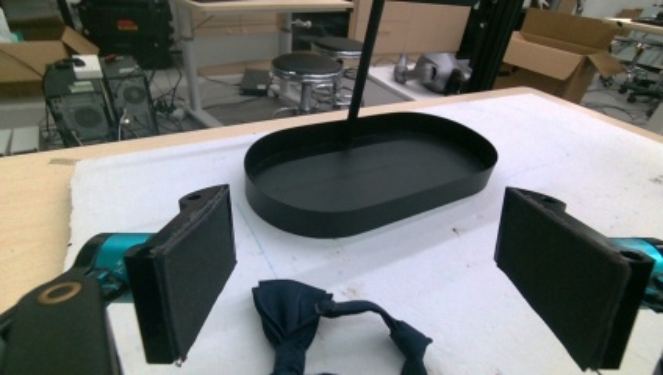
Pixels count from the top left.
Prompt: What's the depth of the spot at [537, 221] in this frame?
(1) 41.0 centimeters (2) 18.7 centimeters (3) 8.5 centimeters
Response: 3

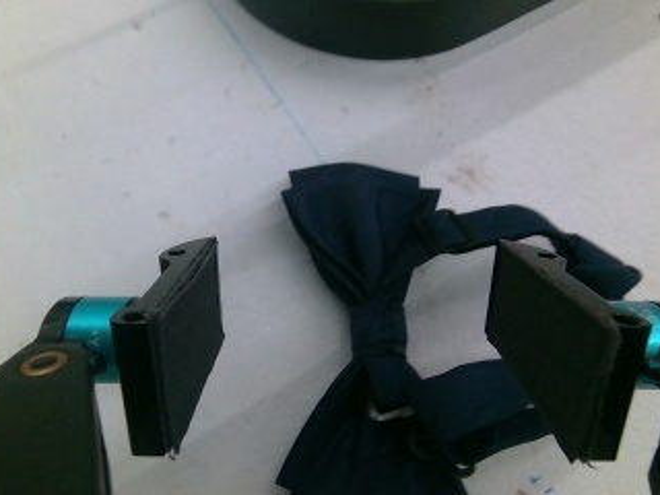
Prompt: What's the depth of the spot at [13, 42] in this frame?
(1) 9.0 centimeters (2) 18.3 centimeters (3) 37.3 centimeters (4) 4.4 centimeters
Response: 2

